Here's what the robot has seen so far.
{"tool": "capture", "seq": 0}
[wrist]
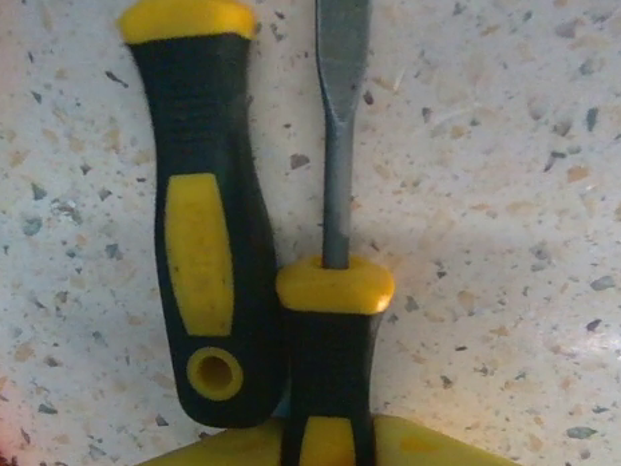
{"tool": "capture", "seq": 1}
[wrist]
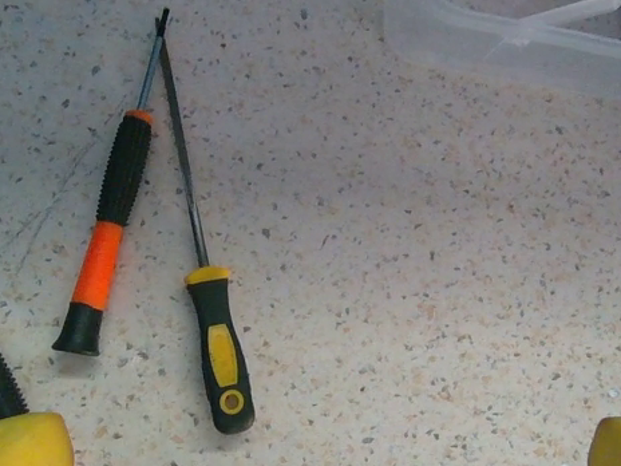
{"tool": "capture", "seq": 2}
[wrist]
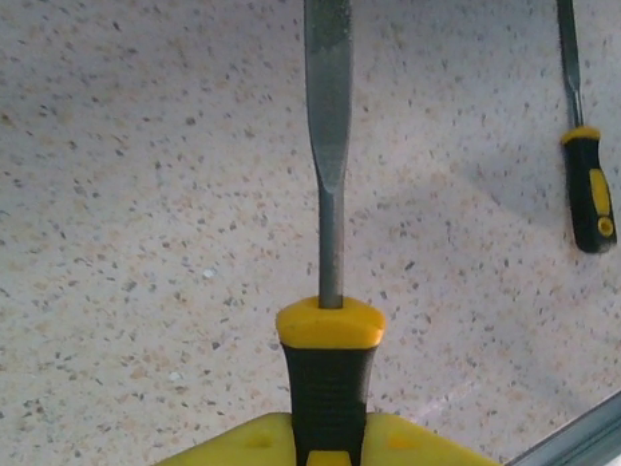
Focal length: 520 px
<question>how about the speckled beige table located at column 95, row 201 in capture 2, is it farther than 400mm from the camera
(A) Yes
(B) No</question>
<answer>(B)</answer>
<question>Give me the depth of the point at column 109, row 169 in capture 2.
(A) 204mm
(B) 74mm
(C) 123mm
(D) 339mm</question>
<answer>(A)</answer>
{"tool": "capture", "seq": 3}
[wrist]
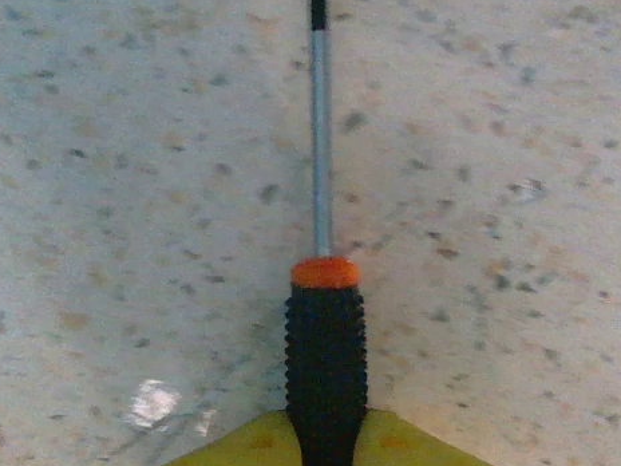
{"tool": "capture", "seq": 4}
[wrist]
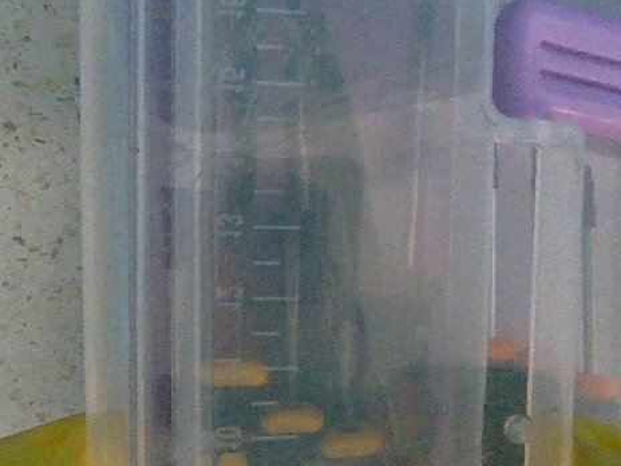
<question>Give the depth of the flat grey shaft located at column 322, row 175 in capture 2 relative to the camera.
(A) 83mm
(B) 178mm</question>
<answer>(A)</answer>
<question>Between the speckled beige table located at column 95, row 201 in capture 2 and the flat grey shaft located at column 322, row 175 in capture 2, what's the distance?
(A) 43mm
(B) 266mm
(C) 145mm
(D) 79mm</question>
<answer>(C)</answer>
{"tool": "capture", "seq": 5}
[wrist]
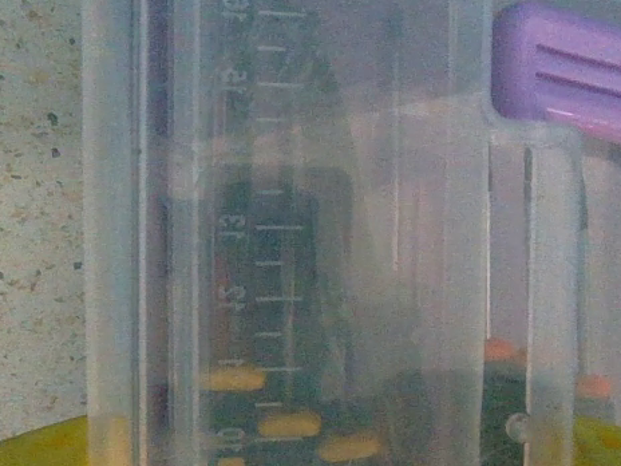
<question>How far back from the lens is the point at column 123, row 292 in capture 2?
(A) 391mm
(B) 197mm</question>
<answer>(B)</answer>
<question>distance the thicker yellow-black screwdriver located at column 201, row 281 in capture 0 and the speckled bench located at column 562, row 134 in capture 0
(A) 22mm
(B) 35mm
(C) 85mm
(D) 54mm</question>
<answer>(D)</answer>
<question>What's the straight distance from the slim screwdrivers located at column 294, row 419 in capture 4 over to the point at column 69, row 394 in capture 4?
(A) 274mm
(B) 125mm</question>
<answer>(B)</answer>
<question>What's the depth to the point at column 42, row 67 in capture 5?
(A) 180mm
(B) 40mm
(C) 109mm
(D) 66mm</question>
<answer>(A)</answer>
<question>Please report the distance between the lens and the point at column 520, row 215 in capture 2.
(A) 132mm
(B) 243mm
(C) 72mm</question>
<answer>(B)</answer>
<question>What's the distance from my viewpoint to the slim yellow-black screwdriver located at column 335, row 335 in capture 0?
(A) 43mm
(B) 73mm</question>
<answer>(B)</answer>
